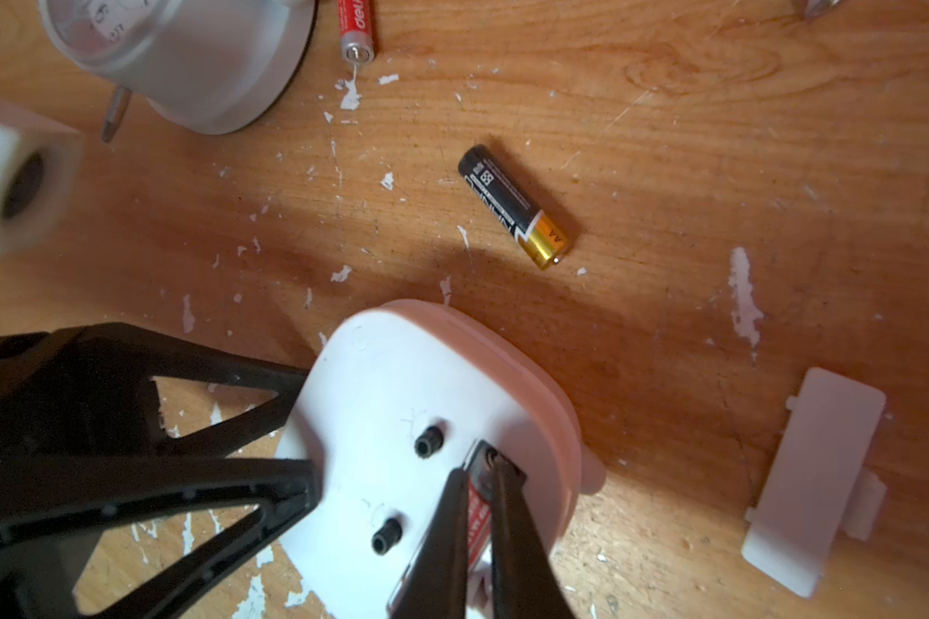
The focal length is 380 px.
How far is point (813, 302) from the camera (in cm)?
11.3
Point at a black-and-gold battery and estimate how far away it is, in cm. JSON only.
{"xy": [512, 205], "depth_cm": 13.2}
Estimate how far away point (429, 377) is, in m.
0.108
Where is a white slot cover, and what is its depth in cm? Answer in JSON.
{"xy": [815, 486], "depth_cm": 10.8}
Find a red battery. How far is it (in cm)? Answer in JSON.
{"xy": [477, 519], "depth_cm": 8.8}
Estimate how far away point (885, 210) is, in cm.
10.8
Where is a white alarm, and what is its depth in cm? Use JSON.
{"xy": [398, 387], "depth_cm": 11.1}
